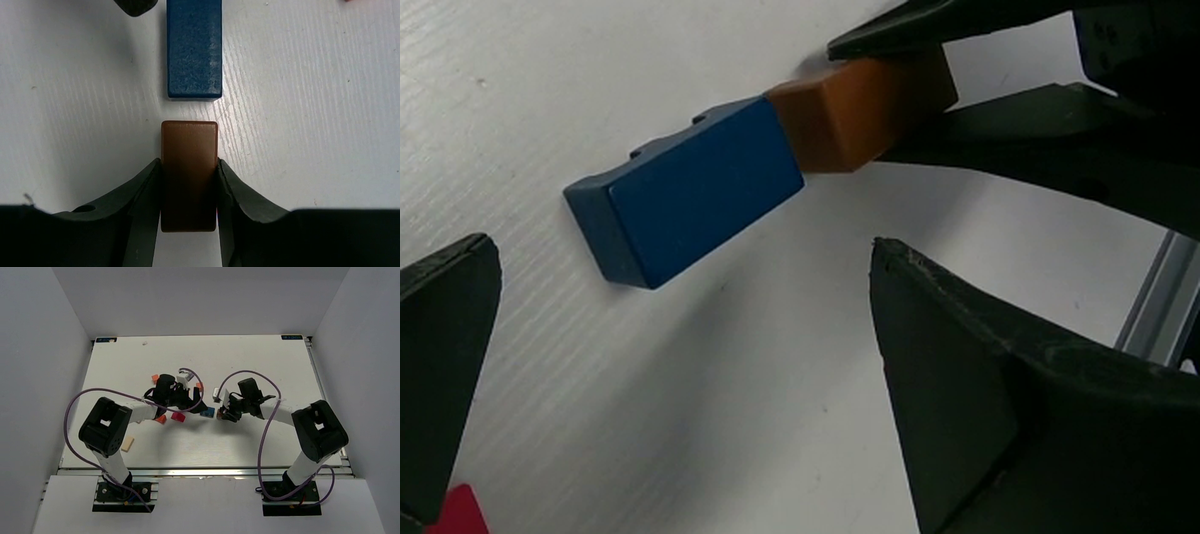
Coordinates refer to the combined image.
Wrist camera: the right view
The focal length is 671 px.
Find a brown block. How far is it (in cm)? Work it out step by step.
Location: (855, 113)
Edge pixels: (851, 61), (882, 153)
Apparent size = sqrt((882 - 851)^2 + (153 - 61)^2) = 97 px
Actual size: about 3.0 cm
Distance from the camera = focal length * actual size / apparent size = 671 * 3.0 / 97 = 20.8 cm
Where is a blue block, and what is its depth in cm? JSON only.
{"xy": [693, 186], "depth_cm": 17.8}
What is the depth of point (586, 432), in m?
0.189
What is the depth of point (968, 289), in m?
0.109
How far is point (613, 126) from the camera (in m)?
0.199
